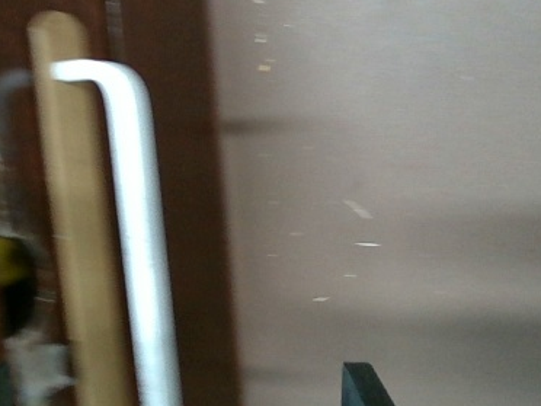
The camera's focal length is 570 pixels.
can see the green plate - No.
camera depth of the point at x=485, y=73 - 12 in.
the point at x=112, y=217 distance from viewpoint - 9 in.
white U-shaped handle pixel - x=143, y=249
